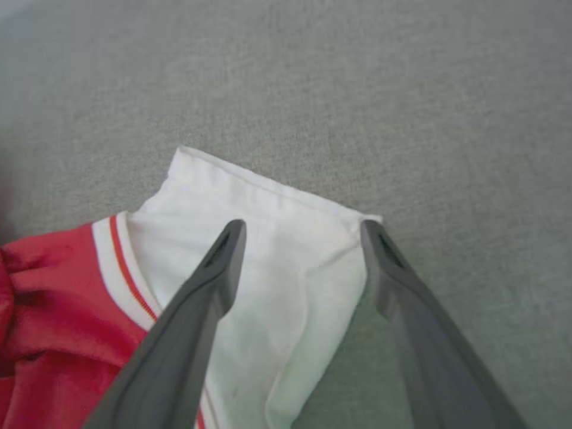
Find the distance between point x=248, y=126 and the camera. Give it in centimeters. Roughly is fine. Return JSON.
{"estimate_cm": 16}

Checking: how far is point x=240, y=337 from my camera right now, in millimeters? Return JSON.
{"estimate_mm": 122}

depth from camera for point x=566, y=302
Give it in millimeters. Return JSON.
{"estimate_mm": 105}

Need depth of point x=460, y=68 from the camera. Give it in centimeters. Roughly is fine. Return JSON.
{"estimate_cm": 14}

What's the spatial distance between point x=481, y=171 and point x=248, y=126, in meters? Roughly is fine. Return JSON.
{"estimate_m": 0.12}

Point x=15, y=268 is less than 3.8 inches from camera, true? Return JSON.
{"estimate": false}

